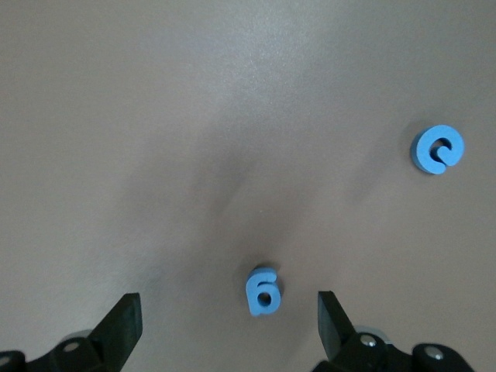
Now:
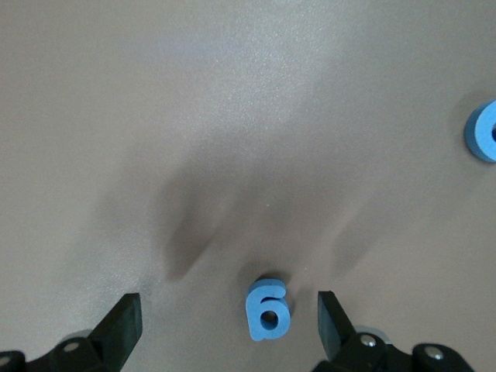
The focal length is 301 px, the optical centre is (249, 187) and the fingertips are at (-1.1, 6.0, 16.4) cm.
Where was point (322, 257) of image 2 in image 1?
[304, 250]
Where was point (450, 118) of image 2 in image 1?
[399, 141]
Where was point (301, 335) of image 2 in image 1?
[289, 310]
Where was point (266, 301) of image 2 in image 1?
[262, 285]
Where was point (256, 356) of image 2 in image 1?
[255, 328]
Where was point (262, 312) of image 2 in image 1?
[258, 294]
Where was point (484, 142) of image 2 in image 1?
[424, 159]
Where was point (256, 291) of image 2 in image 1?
[254, 278]
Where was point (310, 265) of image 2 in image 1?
[295, 256]
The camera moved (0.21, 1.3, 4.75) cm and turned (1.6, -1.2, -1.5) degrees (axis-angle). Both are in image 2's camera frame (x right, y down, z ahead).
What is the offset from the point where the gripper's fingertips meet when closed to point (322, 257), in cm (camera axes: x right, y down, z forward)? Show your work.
Same point in image 1: (304, 250)
Lens distortion: small
Corrected for the turn = (304, 250) rotated by (-1.6, 1.2, 1.5) degrees = (309, 261)
Shift in x = 309 - 322 = -13 px
Pixels from centre = 309 - 249 = 60 px
Depth = (focal length * move right - pixels from centre * move ahead) / shift = (301 * 0.21 - 60 * 4.75) / (-13) = (63.21 - 285) / (-13) = -221.79 / (-13) = 17.1 cm
Right of the camera = (x - centre x) * depth / focal length = (322 - 249) * 17.1 / 301 = 4.1 cm
Down from the camera = (y - centre y) * depth / focal length = (257 - 187) * 17.1 / 301 = 4.0 cm
Offset = (right, down, depth) - fingertips = (4.1, 4.0, 17.1) - (-1.1, 6.0, 16.4) = (5.2, -2.0, 0.7) cm
If I closed now, would that point be between the fingertips? no
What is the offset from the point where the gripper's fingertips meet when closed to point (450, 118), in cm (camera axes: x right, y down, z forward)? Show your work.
Same point in image 1: (399, 141)
Lens distortion: small
Corrected for the turn = (399, 141) rotated by (-1.6, 1.2, 1.5) degrees = (407, 153)
Shift in x = 407 - 450 = -43 px
Pixels from centre = 407 - 249 = 158 px
Depth = (focal length * move right - pixels from centre * move ahead) / shift = (301 * 0.21 - 158 * 4.75) / (-43) = (63.21 - 750.5) / (-43) = -687.29 / (-43) = 16.0 cm
Right of the camera = (x - centre x) * depth / focal length = (450 - 249) * 16.0 / 301 = 10.7 cm
Down from the camera = (y - centre y) * depth / focal length = (118 - 187) * 16.0 / 301 = -3.7 cm
Offset = (right, down, depth) - fingertips = (10.7, -3.7, 16.0) - (-1.1, 6.0, 16.4) = (11.8, -9.7, -0.4) cm
If I closed now, would that point be between the fingertips? no
